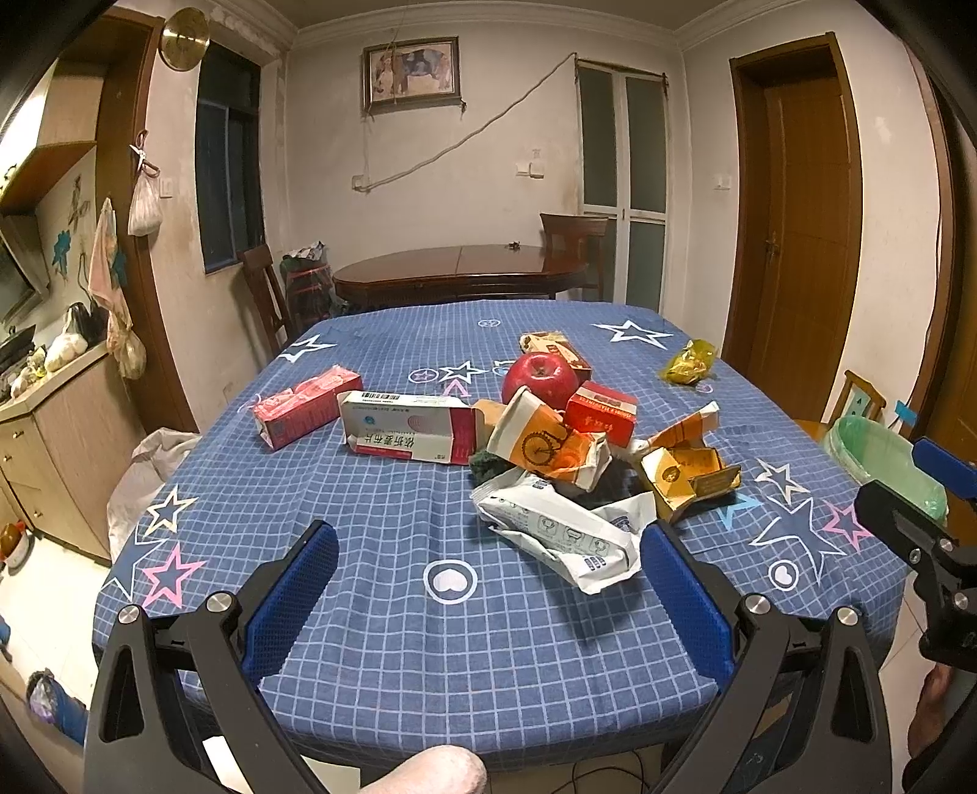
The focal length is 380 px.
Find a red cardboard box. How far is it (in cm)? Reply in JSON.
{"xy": [602, 413], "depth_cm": 28.4}
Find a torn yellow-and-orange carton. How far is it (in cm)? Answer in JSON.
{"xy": [687, 471], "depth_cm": 27.1}
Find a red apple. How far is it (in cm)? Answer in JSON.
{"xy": [541, 379], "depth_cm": 34.8}
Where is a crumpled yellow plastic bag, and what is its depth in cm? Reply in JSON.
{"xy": [690, 364], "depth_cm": 43.8}
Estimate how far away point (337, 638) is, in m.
0.185
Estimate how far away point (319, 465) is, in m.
0.330
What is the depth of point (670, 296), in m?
2.268
